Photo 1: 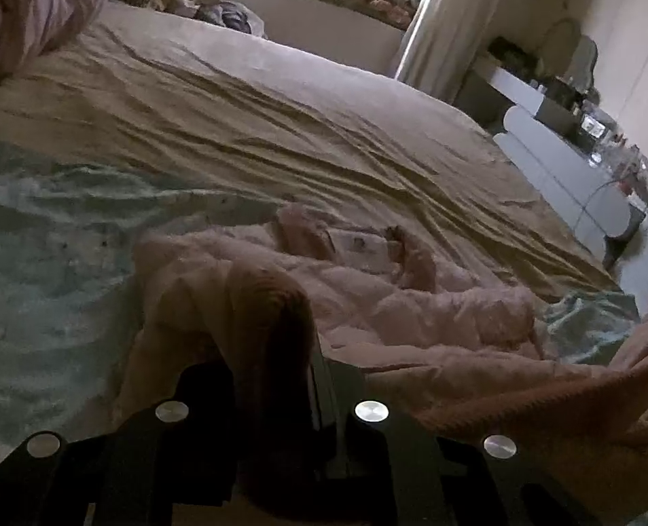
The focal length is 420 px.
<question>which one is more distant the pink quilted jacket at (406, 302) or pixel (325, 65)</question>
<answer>pixel (325, 65)</answer>
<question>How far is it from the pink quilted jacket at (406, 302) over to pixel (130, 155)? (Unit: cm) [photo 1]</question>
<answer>43.9</answer>
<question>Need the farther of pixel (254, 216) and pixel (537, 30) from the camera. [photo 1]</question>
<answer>pixel (537, 30)</answer>
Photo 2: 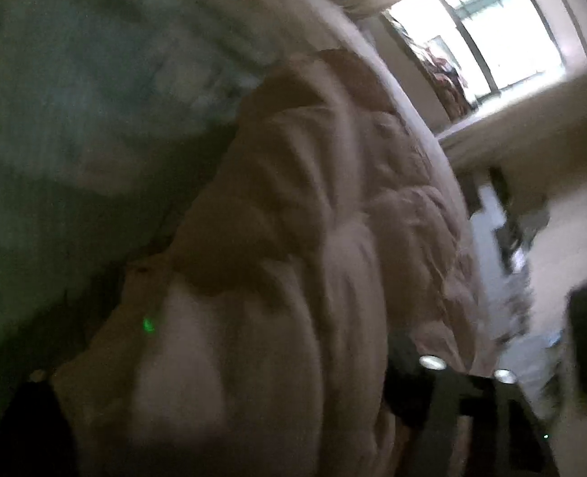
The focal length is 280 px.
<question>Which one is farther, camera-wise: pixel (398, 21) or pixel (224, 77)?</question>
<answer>pixel (398, 21)</answer>
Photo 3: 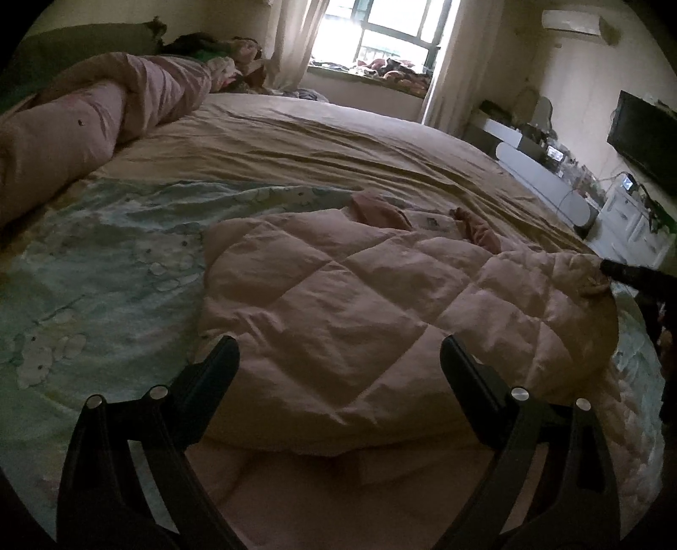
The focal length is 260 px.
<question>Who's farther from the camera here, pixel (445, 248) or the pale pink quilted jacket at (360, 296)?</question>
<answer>pixel (445, 248)</answer>
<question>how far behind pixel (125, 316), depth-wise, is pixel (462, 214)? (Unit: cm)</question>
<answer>20.7</answer>
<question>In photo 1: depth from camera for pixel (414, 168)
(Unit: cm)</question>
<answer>89.7</answer>
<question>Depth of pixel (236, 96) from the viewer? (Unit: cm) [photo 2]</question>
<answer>20.4</answer>
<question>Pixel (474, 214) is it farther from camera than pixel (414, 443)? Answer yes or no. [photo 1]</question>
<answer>yes</answer>
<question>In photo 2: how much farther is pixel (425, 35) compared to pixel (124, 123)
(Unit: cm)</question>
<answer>199.9</answer>
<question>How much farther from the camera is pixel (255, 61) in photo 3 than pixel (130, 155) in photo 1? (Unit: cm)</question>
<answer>94.3</answer>
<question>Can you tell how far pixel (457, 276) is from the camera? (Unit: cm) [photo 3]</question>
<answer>18.7</answer>
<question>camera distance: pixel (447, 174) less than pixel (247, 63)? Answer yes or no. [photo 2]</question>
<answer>no</answer>
